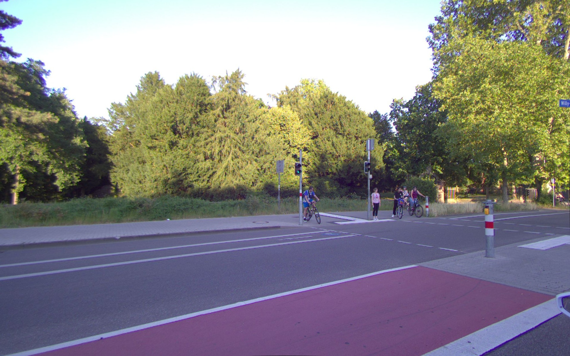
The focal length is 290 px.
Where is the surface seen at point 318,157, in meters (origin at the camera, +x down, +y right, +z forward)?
(-2.94, 4.25, 39.10)

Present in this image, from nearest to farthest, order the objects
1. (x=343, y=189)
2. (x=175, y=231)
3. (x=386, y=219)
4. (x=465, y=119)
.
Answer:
1. (x=175, y=231)
2. (x=386, y=219)
3. (x=465, y=119)
4. (x=343, y=189)

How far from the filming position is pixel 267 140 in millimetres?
34501

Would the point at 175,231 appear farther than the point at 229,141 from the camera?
No

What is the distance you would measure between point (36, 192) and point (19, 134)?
15.6 m

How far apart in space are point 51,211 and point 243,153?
23413 mm

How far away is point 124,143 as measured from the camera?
39306mm

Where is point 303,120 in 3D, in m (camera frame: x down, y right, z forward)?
(-8.53, 2.42, 43.09)

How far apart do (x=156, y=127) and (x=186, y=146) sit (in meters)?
4.13

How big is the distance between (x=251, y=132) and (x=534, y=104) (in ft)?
87.9

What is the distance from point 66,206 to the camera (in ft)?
45.2

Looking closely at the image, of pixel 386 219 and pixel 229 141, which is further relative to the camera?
pixel 229 141

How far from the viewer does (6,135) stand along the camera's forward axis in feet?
118

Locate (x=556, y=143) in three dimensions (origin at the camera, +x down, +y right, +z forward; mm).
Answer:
(-3021, 23149, 25085)

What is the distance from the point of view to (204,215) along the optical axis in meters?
16.1

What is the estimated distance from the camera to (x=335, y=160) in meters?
38.7

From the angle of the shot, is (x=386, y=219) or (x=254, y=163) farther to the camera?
(x=254, y=163)

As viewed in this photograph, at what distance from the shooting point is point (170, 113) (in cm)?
3225

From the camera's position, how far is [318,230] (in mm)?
11028

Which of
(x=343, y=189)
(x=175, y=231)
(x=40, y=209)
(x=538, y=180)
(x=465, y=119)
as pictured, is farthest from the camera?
(x=343, y=189)

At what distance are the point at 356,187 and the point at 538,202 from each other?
791 inches

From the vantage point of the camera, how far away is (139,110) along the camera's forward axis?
37161mm

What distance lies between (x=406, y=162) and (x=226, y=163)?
29.2 meters
